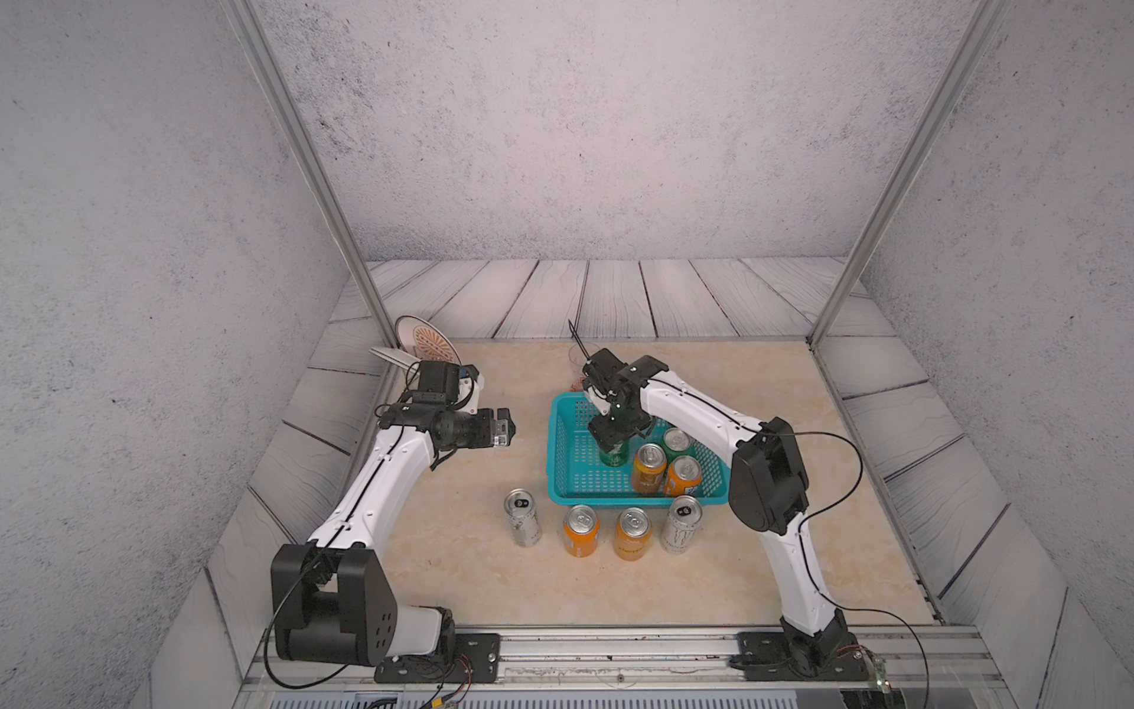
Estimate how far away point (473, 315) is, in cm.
120.6
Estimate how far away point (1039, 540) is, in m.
0.668
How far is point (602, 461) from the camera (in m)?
0.975
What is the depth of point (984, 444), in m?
0.756
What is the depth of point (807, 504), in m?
0.594
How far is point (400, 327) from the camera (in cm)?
104.4
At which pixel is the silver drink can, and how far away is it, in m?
(520, 504), 0.778 m
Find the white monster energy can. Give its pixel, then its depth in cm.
(682, 522), 76.2 cm
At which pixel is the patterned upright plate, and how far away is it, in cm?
(416, 337), 105.9 cm
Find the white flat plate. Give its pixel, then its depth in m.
(394, 358), 0.920 m
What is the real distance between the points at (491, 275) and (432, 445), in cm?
62.2
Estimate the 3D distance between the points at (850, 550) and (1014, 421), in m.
0.352
